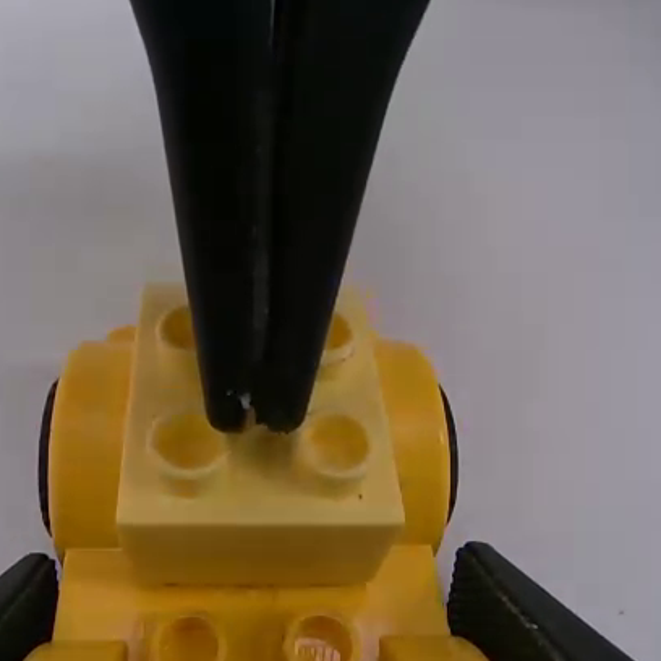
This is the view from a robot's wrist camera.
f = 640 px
- fingertips to the pale yellow block at pixel (261,532) (centimeters; count right and down and forward as positive): [+0.1, -2.4, -1.5]
